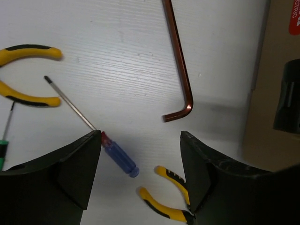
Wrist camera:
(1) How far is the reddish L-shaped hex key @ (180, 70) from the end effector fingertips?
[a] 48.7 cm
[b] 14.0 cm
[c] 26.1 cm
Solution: [b] 14.0 cm
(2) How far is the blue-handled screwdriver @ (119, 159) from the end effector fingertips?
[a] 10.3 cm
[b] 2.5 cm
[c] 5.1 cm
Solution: [a] 10.3 cm
